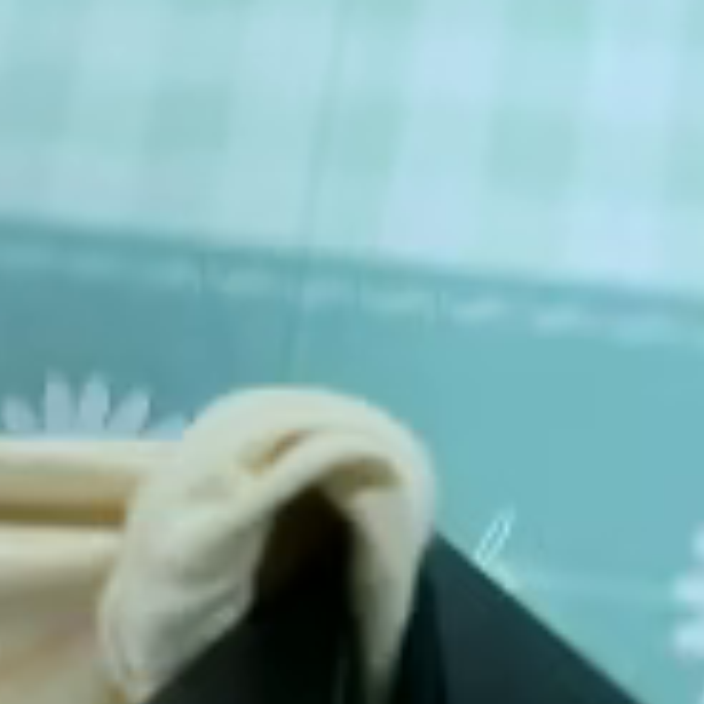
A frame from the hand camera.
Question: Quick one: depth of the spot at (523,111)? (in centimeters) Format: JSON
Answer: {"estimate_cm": 58.9}

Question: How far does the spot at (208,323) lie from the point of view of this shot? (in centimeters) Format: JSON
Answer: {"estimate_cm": 56.7}

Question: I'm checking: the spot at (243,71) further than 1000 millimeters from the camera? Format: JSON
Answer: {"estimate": false}

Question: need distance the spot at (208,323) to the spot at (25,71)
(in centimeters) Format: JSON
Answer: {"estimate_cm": 14.7}

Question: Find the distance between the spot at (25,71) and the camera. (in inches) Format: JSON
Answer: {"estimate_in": 23.5}

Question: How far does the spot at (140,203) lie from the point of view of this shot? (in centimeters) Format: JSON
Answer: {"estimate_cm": 58.1}

